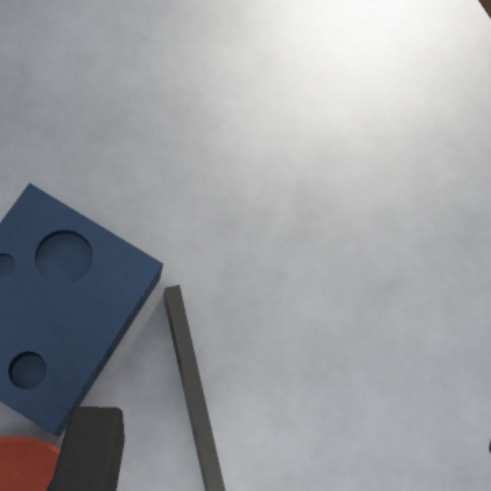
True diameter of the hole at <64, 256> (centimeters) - 3.5 centimetres
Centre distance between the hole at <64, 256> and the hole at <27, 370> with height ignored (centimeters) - 7.2 centimetres
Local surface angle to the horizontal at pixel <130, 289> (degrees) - 0 degrees
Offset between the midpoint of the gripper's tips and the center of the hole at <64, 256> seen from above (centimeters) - 13.6 centimetres
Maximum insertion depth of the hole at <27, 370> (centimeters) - 1.6 centimetres
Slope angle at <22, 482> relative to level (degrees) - 2 degrees
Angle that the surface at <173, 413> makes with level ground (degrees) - 0 degrees
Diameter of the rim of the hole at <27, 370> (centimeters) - 2.2 centimetres
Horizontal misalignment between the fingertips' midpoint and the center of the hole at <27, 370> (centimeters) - 10.0 centimetres
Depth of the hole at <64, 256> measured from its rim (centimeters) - 0.8 centimetres
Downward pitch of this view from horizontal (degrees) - 71 degrees
